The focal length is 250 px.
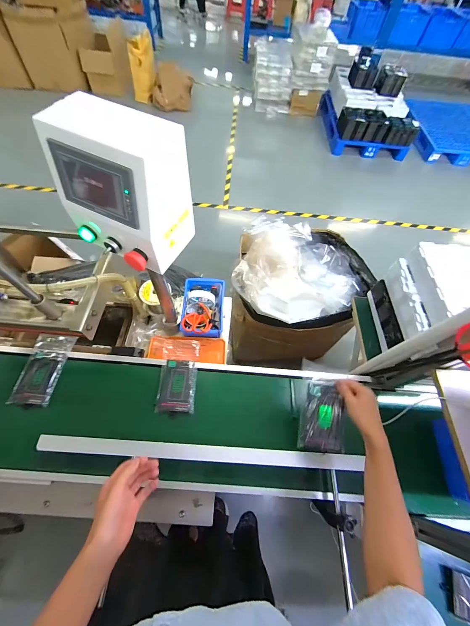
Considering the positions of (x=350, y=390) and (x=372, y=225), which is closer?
(x=350, y=390)

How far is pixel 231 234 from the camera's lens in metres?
2.140

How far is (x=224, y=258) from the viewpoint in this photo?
7.280ft

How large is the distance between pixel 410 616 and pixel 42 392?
31.04 inches

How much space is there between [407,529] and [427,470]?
0.444 m

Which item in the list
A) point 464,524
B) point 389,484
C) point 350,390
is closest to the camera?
point 389,484

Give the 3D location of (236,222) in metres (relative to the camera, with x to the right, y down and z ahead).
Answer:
(0.009, -0.753, 2.098)

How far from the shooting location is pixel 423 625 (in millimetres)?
285

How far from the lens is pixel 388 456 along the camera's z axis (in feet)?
1.405

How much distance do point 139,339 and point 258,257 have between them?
61.5 centimetres

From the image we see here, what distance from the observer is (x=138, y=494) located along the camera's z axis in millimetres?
444

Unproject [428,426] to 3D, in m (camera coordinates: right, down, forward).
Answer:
(0.546, 0.321, 0.712)

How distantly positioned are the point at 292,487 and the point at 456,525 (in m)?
0.404

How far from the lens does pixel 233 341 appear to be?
4.857ft

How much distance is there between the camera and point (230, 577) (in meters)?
0.475

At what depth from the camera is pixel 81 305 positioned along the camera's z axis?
21.85 inches

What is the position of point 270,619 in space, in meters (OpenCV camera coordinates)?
(0.043, 0.377, 0.310)

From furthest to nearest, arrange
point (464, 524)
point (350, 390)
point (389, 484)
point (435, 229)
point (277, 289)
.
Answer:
point (435, 229)
point (277, 289)
point (464, 524)
point (350, 390)
point (389, 484)

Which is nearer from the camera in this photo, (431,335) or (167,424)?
(431,335)

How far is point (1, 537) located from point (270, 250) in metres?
1.616

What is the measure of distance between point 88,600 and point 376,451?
463 mm

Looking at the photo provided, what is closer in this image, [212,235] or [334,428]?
[334,428]

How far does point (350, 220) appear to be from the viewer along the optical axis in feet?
6.972
